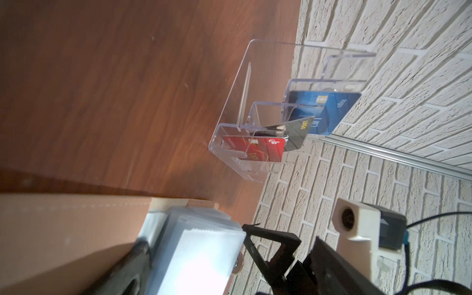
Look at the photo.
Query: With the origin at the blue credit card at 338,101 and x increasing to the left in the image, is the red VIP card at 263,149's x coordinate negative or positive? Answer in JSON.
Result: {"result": "positive"}
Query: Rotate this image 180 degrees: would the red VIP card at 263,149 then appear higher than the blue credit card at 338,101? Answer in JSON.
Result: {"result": "yes"}
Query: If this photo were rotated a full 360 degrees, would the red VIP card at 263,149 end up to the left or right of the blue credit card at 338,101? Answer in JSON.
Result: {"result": "left"}
